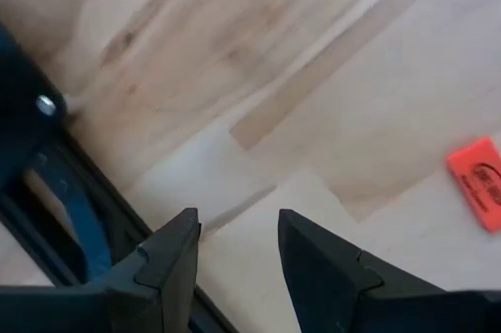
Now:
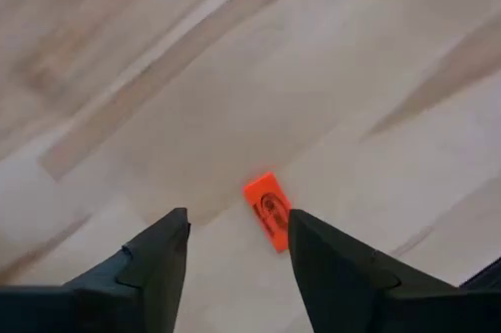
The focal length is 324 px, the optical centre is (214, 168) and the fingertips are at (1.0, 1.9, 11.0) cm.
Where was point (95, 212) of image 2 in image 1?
[279, 182]
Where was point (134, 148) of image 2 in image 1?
[324, 116]
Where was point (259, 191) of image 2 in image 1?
[468, 161]
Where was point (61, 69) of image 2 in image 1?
[256, 42]
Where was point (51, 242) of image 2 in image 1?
[234, 211]
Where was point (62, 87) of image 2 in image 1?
[256, 60]
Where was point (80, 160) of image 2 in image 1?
[269, 130]
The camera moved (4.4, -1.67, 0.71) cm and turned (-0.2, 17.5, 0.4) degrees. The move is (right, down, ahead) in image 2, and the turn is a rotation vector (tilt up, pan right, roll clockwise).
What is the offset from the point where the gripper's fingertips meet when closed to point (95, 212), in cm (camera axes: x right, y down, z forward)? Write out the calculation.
In image 1: (279, 182)
Lens distortion: small
With the camera's turn undone = (279, 182) rotated by (0.2, -17.5, -0.4) degrees = (179, 181)
Parallax in x = 179 − 95 = 84 px
Pixels from centre = 179 − 214 = -35 px
Depth = (focal length × move right − pixels from centre × move ahead) / parallax = (324 × 4.4 − (-35) × 0.71) / 84 = (1425.6 − (-24.85)) / 84 = 1450.45 / 84 = 17.3 cm
Right of the camera = (x − centre x) × depth / focal length = (95 − 214) × 17.3 / 324 = -6.4 cm
Down from the camera = (y − centre y) × depth / focal length = (212 − 168) × 17.3 / 324 = 2.3 cm
Offset = (right, down, depth) − fingertips = (-6.4, 2.3, 17.3) − (1.0, 1.9, 11.0) = (-7.4, 0.4, 6.3) cm
Between the fingers? no
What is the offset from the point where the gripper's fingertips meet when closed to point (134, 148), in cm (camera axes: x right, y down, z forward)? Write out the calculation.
In image 1: (324, 116)
Lens distortion: small
With the camera's turn undone = (324, 116) rotated by (0.2, -17.5, -0.4) degrees = (221, 117)
Parallax in x = 221 − 134 = 87 px
Pixels from centre = 221 − 214 = 7 px
Depth = (focal length × move right − pixels from centre × move ahead) / parallax = (324 × 4.4 − 7 × 0.71) / 87 = (1425.6 − 4.97) / 87 = 1420.63 / 87 = 16.3 cm
Right of the camera = (x − centre x) × depth / focal length = (134 − 214) × 16.3 / 324 = -4.0 cm
Down from the camera = (y − centre y) × depth / focal length = (148 − 168) × 16.3 / 324 = -1.0 cm
Offset = (right, down, depth) − fingertips = (-4.0, -1.0, 16.3) − (1.0, 1.9, 11.0) = (-5.0, -2.9, 5.3) cm
Between the fingers? no
